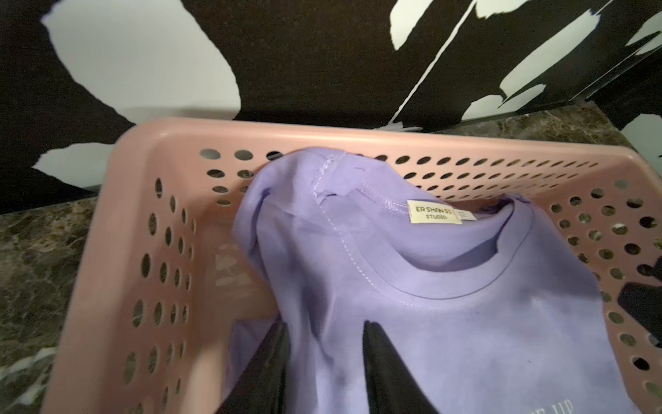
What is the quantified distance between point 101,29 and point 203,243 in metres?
0.11

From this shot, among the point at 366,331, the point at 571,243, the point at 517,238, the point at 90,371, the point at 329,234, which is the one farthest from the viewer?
the point at 571,243

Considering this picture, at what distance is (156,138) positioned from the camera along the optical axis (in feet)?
0.31

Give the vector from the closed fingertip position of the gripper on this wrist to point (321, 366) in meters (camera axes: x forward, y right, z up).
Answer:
(0.009, -0.002, -0.019)

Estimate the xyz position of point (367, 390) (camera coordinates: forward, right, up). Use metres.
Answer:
(0.087, 0.016, -0.067)

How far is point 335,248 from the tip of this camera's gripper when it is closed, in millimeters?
40

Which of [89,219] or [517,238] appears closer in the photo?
[89,219]

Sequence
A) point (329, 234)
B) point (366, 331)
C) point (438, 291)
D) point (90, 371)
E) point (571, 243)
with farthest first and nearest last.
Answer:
1. point (571, 243)
2. point (438, 291)
3. point (329, 234)
4. point (366, 331)
5. point (90, 371)

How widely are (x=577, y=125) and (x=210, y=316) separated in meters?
0.52

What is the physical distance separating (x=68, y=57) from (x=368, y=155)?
5.79 inches

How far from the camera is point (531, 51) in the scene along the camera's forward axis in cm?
23.4

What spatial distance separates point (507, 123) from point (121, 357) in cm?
40.3

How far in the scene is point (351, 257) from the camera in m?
0.13

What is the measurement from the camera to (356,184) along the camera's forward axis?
14.0cm

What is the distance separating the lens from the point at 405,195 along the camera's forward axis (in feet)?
0.52

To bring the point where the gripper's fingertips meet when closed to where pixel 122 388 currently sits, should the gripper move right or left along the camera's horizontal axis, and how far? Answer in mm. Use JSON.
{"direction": "left", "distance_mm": 63}

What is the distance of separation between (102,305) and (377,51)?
18.9 centimetres

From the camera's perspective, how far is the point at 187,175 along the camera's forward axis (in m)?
0.12

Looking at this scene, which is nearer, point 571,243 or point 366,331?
point 366,331

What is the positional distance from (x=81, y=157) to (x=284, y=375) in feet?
0.57

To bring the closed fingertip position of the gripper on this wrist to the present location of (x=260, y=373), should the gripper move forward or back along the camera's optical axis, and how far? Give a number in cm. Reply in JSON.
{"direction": "back", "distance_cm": 2.9}

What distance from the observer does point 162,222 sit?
0.10 m

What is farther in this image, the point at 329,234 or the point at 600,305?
the point at 600,305

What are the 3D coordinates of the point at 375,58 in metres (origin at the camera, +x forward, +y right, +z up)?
(0.168, 0.036, 0.097)

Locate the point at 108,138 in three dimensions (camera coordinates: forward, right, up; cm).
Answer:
(14.4, -13.5, 3.6)

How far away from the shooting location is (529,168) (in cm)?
16.6

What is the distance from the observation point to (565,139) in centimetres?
32.0
